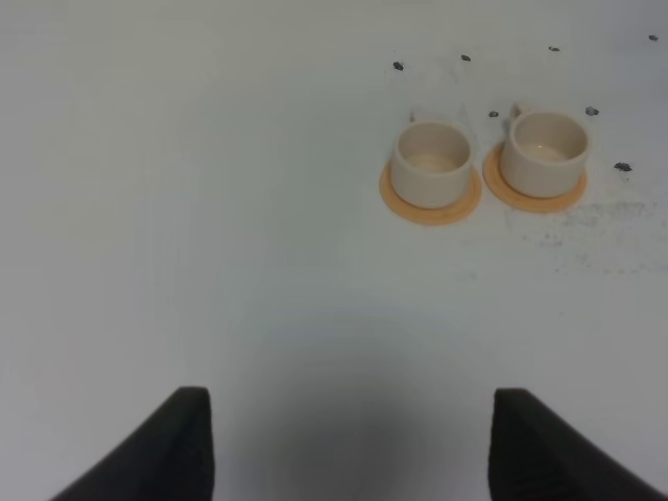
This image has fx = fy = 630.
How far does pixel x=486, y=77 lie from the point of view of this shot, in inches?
Estimated at 21.1 in.
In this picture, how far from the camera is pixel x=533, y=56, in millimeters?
That's 551 mm.
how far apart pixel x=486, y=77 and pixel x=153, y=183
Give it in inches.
The distance is about 11.2 in.
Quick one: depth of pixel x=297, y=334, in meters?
About 0.388 m.
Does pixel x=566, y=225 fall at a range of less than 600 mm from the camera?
yes
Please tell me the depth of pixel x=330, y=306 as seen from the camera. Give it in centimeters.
I'd say 40.0 cm.
